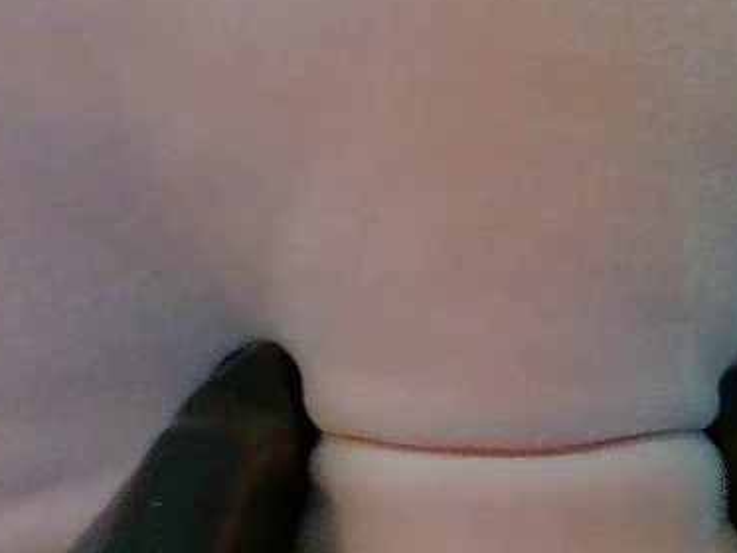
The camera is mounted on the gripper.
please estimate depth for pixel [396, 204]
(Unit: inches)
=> 2.9 in
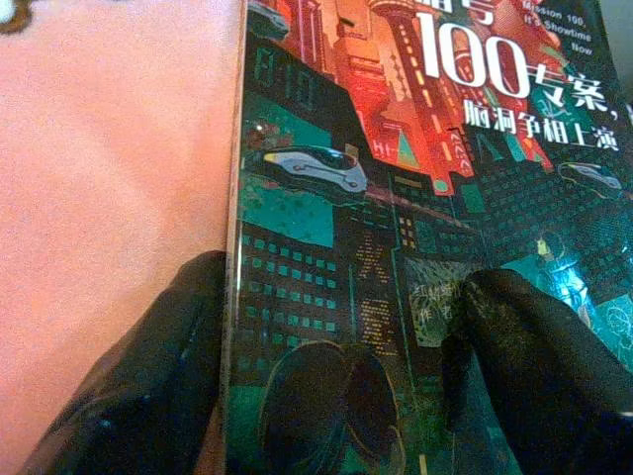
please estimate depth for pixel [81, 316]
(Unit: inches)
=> 3.6 in
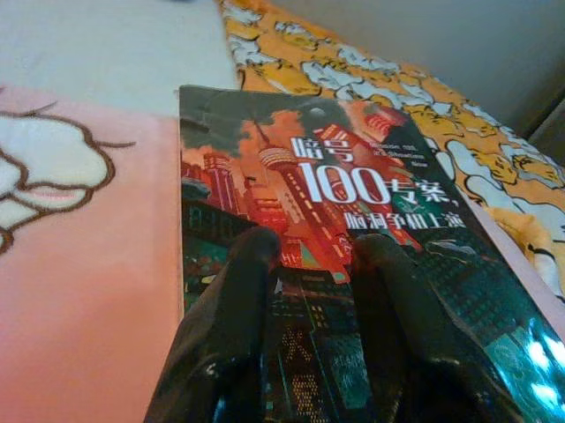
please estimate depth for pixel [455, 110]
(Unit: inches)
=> 34.8 in
